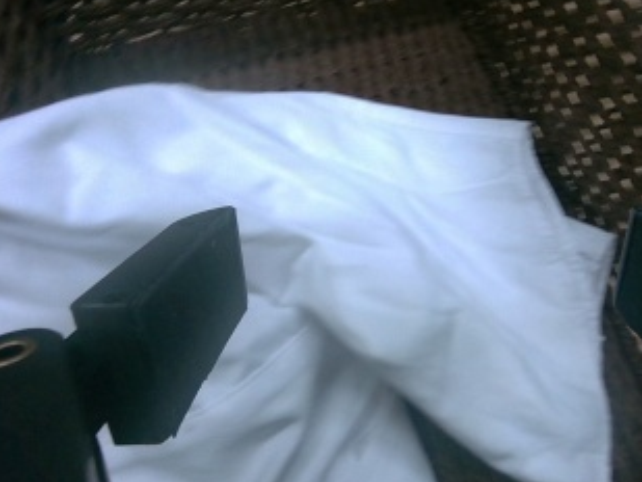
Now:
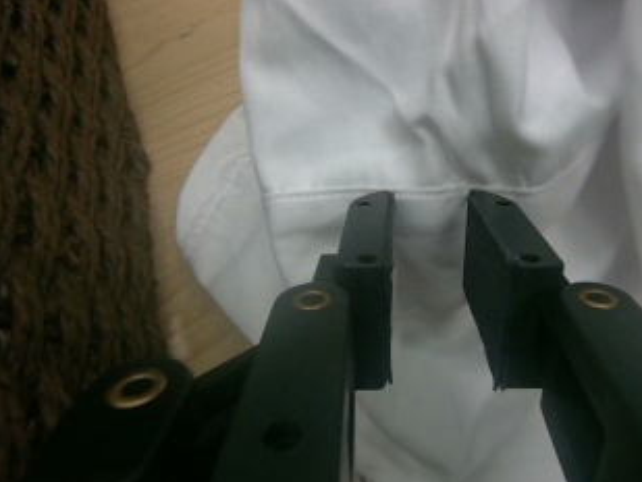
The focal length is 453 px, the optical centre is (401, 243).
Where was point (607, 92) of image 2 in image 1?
out of view
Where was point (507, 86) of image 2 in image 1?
out of view
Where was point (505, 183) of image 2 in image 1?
out of view
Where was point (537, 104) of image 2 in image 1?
out of view
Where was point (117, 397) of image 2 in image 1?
on the gripper
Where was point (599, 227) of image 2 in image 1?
out of view
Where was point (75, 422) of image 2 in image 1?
on the gripper
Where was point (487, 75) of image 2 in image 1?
out of view
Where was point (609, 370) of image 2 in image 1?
on the gripper
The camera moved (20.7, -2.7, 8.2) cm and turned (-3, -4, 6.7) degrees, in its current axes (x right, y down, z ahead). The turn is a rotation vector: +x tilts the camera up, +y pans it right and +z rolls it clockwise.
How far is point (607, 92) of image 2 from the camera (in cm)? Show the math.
Match in image 1: out of view, so can't triangulate
Depth ≈ 11.7 cm
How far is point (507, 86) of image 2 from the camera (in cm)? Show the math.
Match in image 1: out of view, so can't triangulate
Depth ≈ 10.5 cm
